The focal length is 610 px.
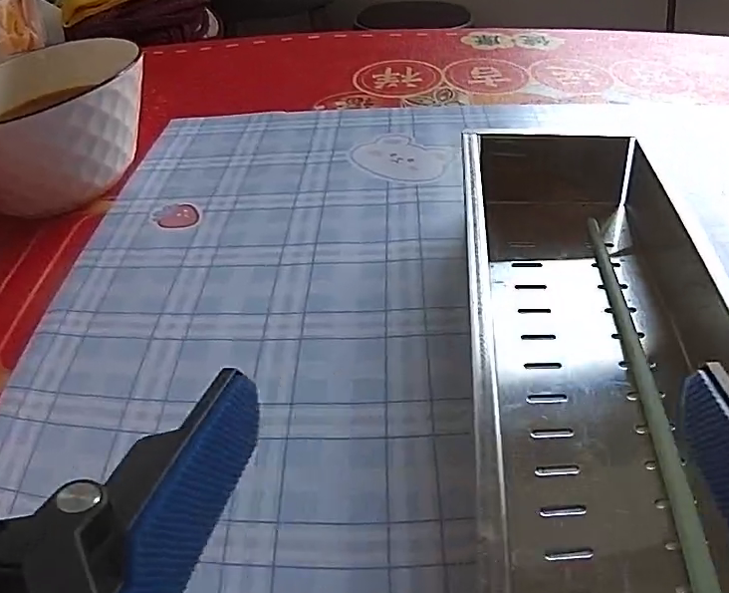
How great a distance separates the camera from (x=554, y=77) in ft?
1.500

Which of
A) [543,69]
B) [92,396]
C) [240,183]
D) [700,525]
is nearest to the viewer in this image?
[700,525]

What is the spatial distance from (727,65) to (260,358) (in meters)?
0.503

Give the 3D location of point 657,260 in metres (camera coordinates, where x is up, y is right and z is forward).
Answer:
(0.014, 0.130, 0.251)

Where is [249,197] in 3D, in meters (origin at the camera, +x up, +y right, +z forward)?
(0.054, -0.065, 0.339)

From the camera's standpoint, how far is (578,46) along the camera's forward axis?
51.9 centimetres

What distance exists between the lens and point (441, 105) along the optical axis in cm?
42.5

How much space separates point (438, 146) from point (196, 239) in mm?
161

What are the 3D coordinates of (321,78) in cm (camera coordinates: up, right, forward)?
(17.6, -3.9, 47.9)

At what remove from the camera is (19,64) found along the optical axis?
375mm

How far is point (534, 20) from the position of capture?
3.918 ft

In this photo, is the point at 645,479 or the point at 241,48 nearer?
the point at 645,479

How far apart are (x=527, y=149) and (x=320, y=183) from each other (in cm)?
11.9

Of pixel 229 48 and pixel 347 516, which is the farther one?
pixel 229 48

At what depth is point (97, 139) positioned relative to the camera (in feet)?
1.052

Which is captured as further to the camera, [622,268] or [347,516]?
[622,268]

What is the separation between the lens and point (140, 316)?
0.267m

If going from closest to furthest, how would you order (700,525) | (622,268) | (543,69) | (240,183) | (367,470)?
1. (700,525)
2. (367,470)
3. (622,268)
4. (240,183)
5. (543,69)

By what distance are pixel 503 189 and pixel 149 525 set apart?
26.9cm

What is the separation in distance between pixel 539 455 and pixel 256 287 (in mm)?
146

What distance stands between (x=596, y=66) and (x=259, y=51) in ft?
1.035

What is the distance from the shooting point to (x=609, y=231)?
28.4 centimetres

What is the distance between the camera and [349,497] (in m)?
0.192
